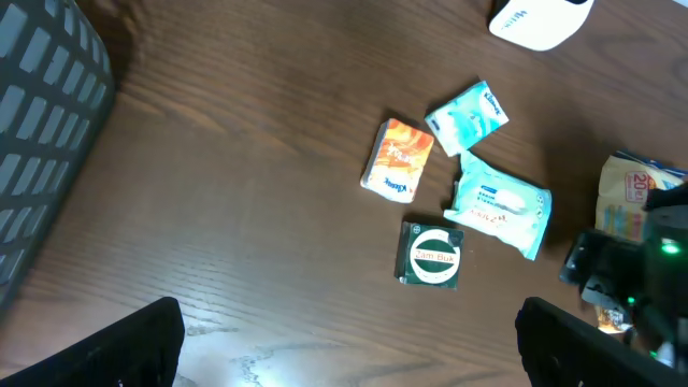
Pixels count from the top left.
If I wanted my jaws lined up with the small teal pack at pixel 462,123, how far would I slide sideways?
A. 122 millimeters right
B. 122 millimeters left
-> A.
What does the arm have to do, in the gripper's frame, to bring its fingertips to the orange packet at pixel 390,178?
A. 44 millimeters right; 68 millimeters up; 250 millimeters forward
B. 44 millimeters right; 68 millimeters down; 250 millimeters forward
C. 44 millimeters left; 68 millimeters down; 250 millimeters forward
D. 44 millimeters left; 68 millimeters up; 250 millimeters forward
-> B.
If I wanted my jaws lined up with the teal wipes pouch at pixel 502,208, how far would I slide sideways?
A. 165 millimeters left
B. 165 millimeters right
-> B.
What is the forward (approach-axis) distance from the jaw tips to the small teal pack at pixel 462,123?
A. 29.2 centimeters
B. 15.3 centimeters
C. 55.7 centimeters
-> A.
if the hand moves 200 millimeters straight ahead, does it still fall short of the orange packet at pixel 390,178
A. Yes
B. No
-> A.
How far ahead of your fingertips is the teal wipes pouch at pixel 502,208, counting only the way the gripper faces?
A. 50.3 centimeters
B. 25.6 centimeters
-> B.
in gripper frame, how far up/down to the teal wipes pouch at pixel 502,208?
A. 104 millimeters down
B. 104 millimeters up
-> A.
